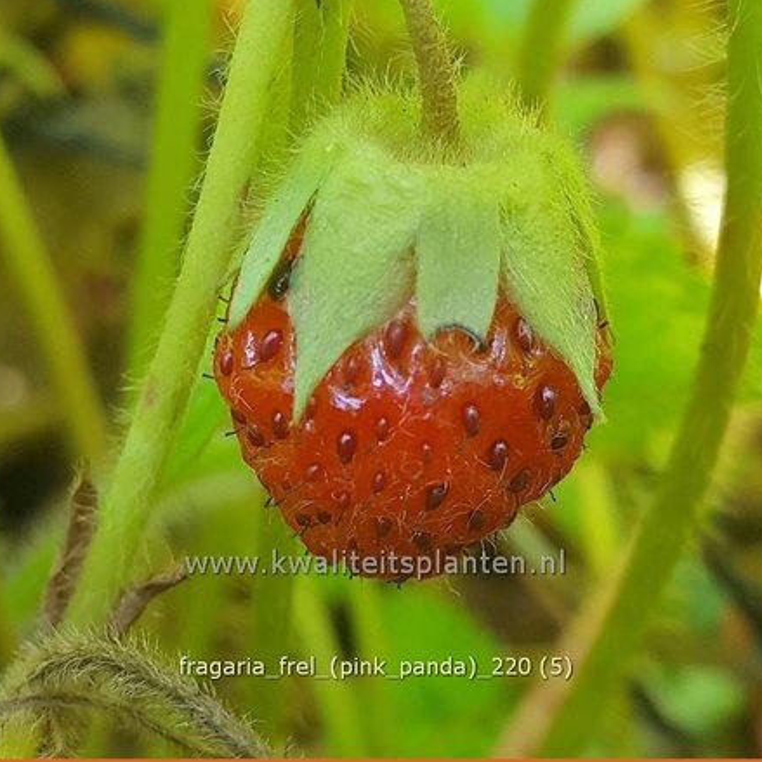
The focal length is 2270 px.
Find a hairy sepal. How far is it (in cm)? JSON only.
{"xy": [280, 224], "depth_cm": 8.5}
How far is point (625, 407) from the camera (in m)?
0.130
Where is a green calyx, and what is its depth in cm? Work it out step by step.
Pixel: (429, 231)
Opposite edges: (256, 228), (592, 235)
Size in pixels = √((592 − 256)² + (235 − 228)²) = 336 px
Real size ≈ 1.3 cm
Depth = focal length × real size ÷ size in pixels = 2270 × 1.3 ÷ 336 = 8.8 cm
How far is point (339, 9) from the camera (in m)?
0.090
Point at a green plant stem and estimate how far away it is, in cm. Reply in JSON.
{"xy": [707, 398], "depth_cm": 10.5}
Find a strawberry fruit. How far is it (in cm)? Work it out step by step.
Pixel: (415, 334)
Opposite edges: (367, 573), (467, 94)
Size in pixels = √((467 − 367)² + (573 − 94)²) = 489 px
Real size ≈ 1.9 cm
Depth = focal length × real size ÷ size in pixels = 2270 × 1.9 ÷ 489 = 8.8 cm
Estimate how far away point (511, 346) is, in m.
0.086
